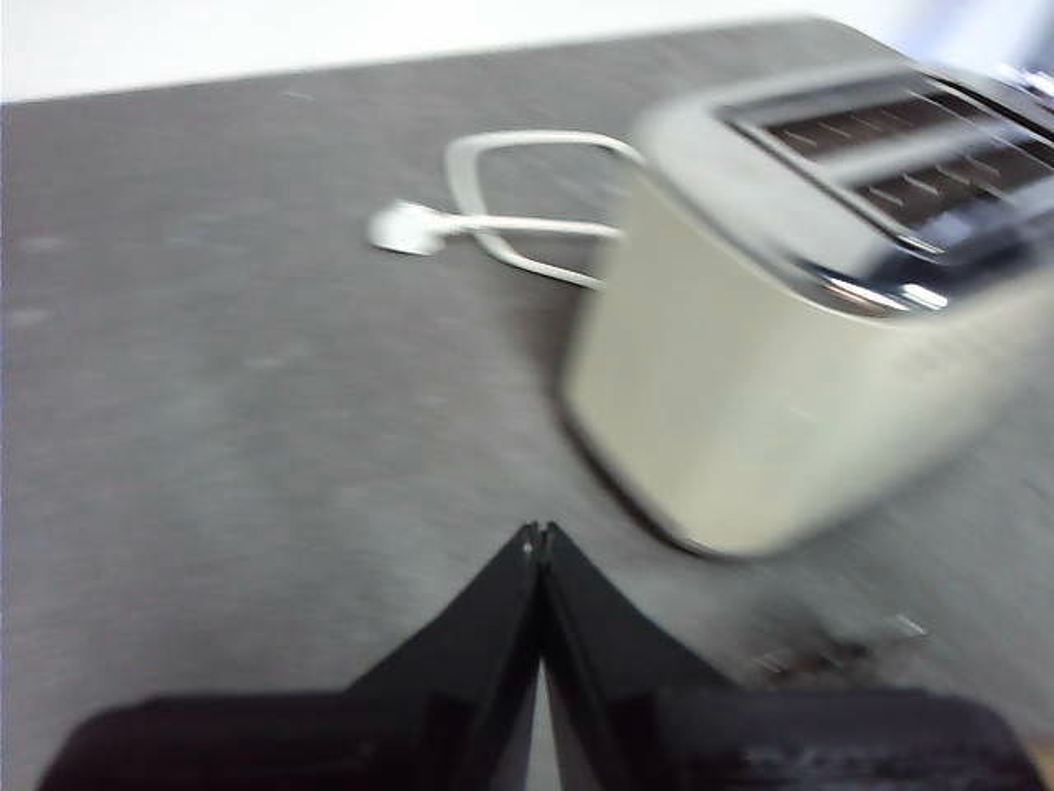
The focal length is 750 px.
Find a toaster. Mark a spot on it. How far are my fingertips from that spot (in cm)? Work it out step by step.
Where the fingertips would meet: at (545, 576), depth ≈ 12.3 cm
Toaster: at (820, 305), depth ≈ 25.0 cm
Ahead = object depth - fingertip depth = 25.0 - 12.3 = 12.7 cm
Right of the fingertips ≈ 9.3 cm
Down from the fingertips ≈ -6.0 cm
Straight-line distance = √(ahead² + right² + down²) = √(12.7² + 9.3² + (-6.0)²) = 16.8 cm
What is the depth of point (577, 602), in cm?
9.9
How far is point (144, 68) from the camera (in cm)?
61.8
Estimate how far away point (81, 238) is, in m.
0.491
